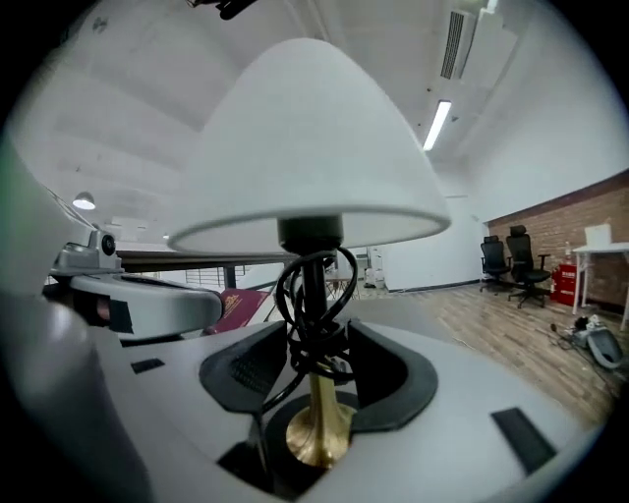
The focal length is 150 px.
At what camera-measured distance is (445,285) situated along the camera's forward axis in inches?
110.29

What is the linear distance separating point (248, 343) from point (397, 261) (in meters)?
3.818

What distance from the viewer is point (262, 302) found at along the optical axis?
0.364 m

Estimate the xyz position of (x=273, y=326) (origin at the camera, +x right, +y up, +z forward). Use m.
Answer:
(-0.029, -0.054, 0.095)

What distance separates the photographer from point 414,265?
3.134 meters

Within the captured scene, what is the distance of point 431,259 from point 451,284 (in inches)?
31.30

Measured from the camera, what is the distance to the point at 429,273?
9.753 feet

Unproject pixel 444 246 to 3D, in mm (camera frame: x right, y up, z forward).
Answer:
(3017, 93, 2825)

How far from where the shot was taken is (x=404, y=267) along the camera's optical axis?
3.235 m

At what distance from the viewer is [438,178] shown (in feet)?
9.380

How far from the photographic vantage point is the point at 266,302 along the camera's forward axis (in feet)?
1.189

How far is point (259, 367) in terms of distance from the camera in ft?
0.227
